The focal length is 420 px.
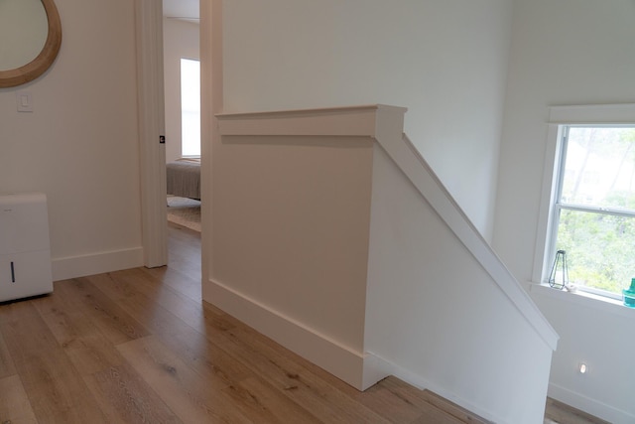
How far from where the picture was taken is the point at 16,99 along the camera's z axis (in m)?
2.33

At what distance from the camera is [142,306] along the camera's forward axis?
225 centimetres

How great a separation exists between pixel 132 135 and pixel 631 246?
14.2 feet

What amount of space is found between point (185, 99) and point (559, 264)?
5.83 metres

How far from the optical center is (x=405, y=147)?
1551 mm

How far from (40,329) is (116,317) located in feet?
1.05

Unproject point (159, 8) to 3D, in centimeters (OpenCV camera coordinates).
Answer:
(-100, -129, 268)

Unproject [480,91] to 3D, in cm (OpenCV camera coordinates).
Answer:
(159, -117, 414)

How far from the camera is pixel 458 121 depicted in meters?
3.88

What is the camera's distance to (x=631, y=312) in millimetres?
3826

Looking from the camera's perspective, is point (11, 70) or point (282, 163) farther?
point (11, 70)

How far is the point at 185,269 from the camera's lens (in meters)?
2.91

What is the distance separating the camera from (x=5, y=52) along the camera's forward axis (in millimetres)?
2266

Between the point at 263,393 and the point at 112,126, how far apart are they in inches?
79.8

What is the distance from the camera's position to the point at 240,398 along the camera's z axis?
1487mm

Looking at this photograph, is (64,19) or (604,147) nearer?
(64,19)

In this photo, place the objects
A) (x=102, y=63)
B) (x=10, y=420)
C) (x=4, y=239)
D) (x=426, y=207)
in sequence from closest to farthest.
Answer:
(x=10, y=420) < (x=426, y=207) < (x=4, y=239) < (x=102, y=63)

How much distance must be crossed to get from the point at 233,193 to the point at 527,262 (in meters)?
3.59

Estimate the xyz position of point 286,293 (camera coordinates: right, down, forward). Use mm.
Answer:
(-138, 359, 1875)

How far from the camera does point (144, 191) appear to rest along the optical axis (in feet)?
9.34

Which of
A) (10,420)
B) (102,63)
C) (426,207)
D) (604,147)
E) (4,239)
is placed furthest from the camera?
(604,147)

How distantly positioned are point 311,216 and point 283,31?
1.15 m
